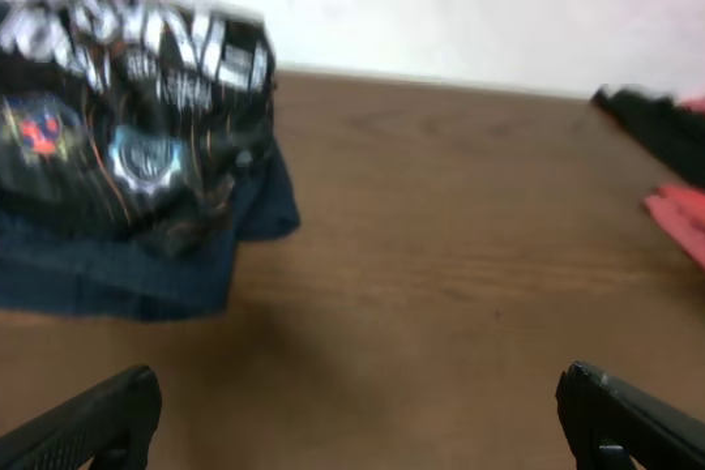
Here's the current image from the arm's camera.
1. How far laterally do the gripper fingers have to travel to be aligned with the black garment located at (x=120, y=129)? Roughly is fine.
162 mm left
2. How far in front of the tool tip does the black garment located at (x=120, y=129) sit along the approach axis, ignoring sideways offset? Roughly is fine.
215 mm
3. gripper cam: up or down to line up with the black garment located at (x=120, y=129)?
up
